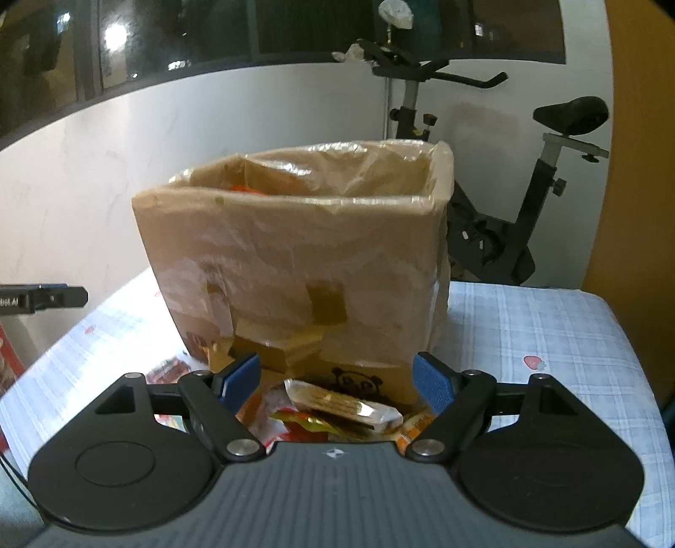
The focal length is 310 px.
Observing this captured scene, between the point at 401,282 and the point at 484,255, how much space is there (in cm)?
92.8

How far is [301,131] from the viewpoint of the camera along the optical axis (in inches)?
48.75

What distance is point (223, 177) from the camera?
0.39m

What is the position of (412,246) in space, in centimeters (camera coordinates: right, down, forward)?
(4.4, -2.2, 17.9)

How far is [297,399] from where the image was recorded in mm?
265

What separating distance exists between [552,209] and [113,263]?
164.6 cm

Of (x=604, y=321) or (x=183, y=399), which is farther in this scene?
(x=604, y=321)

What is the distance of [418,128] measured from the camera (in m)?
1.08

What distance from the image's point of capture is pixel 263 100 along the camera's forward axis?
1091 mm

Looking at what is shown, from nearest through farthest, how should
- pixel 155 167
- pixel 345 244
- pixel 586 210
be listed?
1. pixel 345 244
2. pixel 586 210
3. pixel 155 167

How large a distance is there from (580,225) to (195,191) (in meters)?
1.16

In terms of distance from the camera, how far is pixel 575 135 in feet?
2.03

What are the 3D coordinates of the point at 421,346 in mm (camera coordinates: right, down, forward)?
(61, 45, 222)

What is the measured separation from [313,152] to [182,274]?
21.9 cm

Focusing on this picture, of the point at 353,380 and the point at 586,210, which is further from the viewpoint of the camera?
the point at 586,210

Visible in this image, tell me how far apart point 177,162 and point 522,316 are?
3.817 ft

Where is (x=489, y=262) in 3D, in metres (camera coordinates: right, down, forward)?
(0.522, -0.073, 1.000)

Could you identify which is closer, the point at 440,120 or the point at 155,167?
the point at 155,167

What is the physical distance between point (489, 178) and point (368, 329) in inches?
46.87

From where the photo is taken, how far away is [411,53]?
1.25 m

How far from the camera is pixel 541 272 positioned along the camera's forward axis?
107.4 cm

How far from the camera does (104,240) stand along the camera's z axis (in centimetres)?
94.0

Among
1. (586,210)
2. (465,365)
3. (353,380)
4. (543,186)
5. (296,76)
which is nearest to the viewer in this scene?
(353,380)
